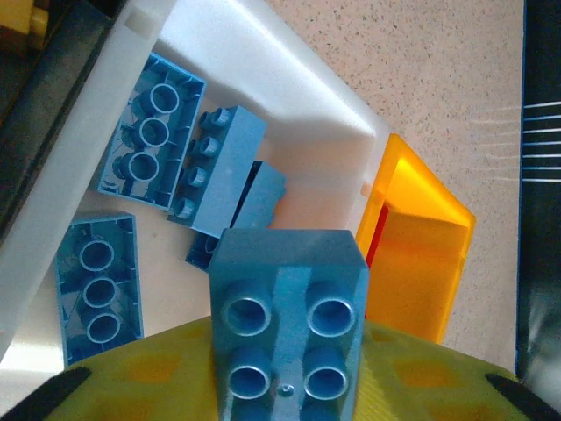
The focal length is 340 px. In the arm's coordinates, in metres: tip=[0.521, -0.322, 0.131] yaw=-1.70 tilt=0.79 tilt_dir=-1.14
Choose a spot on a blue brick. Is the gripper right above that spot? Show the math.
Blue brick: pixel (288, 325)
Spot straight below the gripper: (285, 335)
Gap right in the picture: about -0.013 m
Gap up in the picture: about 0.011 m
Picture right, in the arm's axes = (cos(yaw), sin(yaw)) = (cos(-1.70), sin(-1.70)) = (-0.129, -0.992)
Picture up, in the arm's axes = (-sin(yaw), cos(yaw)) = (0.992, -0.129)
Move = gap right * picture right + gap up * picture up = -0.013 * (-0.129, -0.992) + 0.011 * (0.992, -0.129) = (0.013, 0.011) m
Goal = tip + move = (0.521, -0.322) + (0.013, 0.011) = (0.534, -0.311) m
Distance to move = sqrt(0.013^2 + 0.011^2) = 0.017 m
Lined up (within 0.02 m)? 0.017 < 0.02, so yes
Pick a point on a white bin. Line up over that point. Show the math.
White bin: pixel (289, 79)
Spot straight below the gripper: (285, 335)
Gap right in the picture: about 0.036 m
Gap up in the picture: about 0.084 m
Picture right, in the arm's axes = (cos(yaw), sin(yaw)) = (cos(-1.70), sin(-1.70)) = (-0.129, -0.992)
Picture up, in the arm's axes = (-sin(yaw), cos(yaw)) = (0.992, -0.129)
Move = gap right * picture right + gap up * picture up = 0.036 * (-0.129, -0.992) + 0.084 * (0.992, -0.129) = (0.079, -0.047) m
Goal = tip + move = (0.521, -0.322) + (0.079, -0.047) = (0.600, -0.369) m
Distance to move = sqrt(0.079^2 + (-0.047)^2) = 0.092 m
Already lined up (within 0.02 m)? 0.092 >= 0.02, so no
